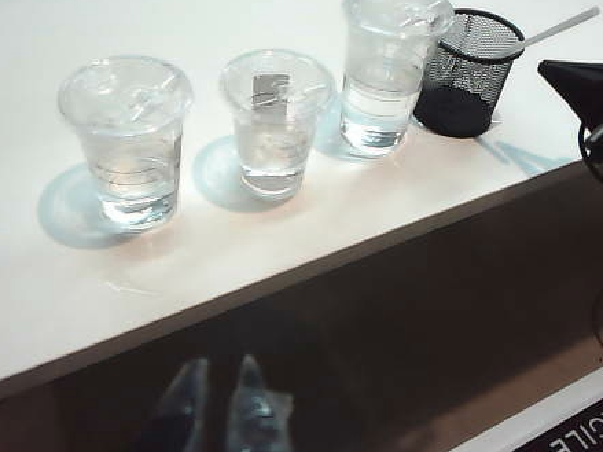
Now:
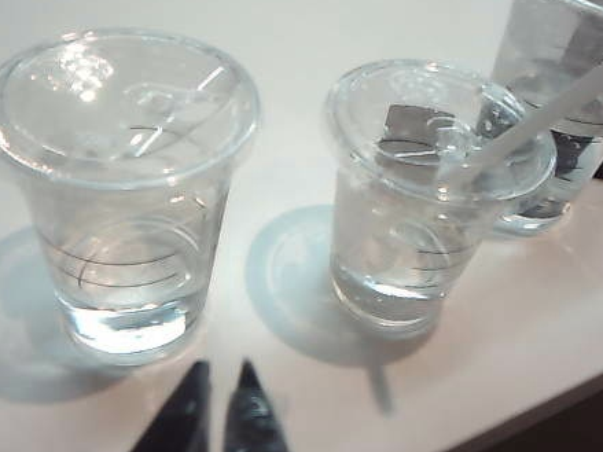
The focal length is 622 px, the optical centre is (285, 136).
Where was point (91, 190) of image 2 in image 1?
[113, 136]
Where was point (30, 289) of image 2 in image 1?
[82, 197]
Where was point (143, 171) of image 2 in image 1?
[136, 127]
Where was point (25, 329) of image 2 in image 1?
[81, 216]
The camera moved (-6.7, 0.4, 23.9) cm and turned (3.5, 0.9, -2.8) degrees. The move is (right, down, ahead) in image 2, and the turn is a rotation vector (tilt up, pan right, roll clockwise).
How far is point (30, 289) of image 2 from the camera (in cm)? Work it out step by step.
Same point in image 1: (82, 197)
Lens distortion: small
Without the rotation = (82, 197) rotated by (-3.5, -0.9, 2.8) degrees = (66, 226)
Shift in y = 226 - 289 = -63 px
Pixels from centre = 226 - 136 = 90 px
Depth = (focal length · move down - pixels from centre · move ahead) / shift = (622 · 0.4 - 90 · 23.9) / (-63) = (248.8 - 2151) / (-63) = -1902.2 / (-63) = 30.2 cm
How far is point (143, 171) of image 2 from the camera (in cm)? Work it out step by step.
Same point in image 1: (136, 127)
Lens distortion: small
Without the rotation = (136, 127) rotated by (-3.5, -0.9, 2.8) degrees = (125, 157)
Shift in x = 125 - 143 = -18 px
Pixels from centre = 125 - 285 = -160 px
Depth = (focal length · move right - pixels from centre · move ahead) / shift = (622 · (-6.7) - (-160) · 23.9) / (-18) = (-4167.4 - (-3824)) / (-18) = -343.4 / (-18) = 19.1 cm
